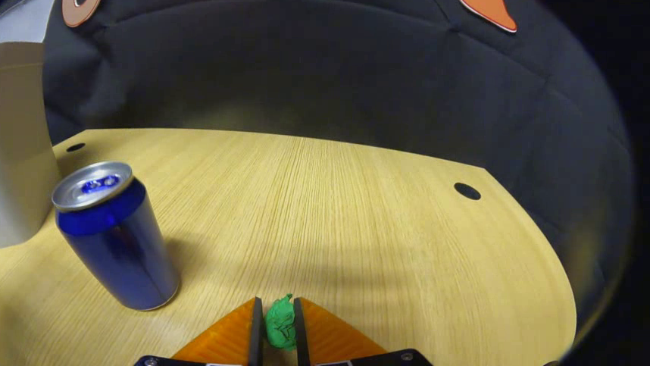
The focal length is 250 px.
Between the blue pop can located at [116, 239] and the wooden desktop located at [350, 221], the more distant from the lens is the wooden desktop.
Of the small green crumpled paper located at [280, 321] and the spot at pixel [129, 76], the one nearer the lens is the small green crumpled paper located at [280, 321].
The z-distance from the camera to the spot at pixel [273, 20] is 0.297 m.
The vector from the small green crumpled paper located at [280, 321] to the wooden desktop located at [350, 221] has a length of 0.158 m.
